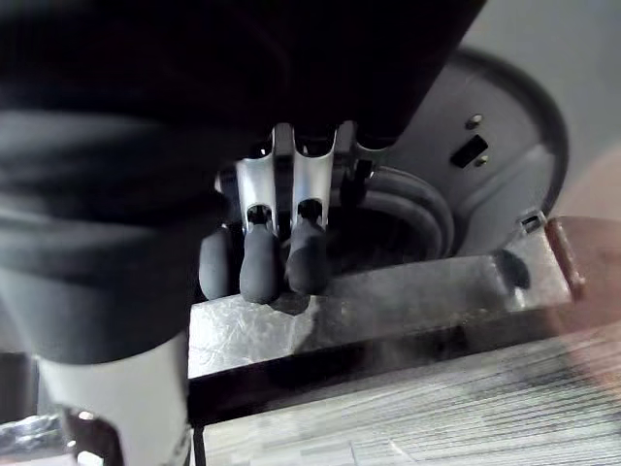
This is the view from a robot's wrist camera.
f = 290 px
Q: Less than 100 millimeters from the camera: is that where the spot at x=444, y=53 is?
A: Yes.
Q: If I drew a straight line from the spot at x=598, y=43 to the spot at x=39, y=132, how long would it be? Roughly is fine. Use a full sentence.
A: A string stretched from the spot at x=598, y=43 to the spot at x=39, y=132 would measure 130 millimeters.
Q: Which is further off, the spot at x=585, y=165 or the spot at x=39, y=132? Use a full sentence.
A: Depth comparison of the spot at x=585, y=165 and the spot at x=39, y=132: the farther is the spot at x=585, y=165.
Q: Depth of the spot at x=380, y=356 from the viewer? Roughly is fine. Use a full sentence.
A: The z-distance from the camera to the spot at x=380, y=356 is 116 millimeters.
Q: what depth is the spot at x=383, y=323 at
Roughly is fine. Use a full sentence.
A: From where the picture was taken, the spot at x=383, y=323 is about 123 millimeters away.
